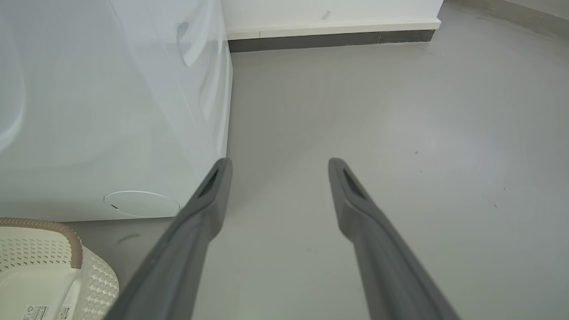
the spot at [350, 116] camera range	64.0 centimeters
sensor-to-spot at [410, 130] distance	61.0 centimeters
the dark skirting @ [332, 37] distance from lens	79.7 centimeters
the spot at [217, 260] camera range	43.2 centimeters
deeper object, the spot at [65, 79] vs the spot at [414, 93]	The spot at [414, 93]
